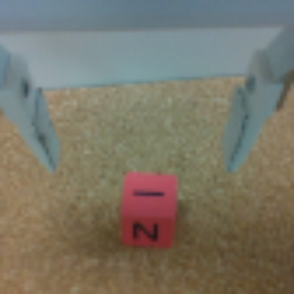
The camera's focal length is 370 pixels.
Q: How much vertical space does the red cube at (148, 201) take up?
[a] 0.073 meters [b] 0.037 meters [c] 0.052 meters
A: b
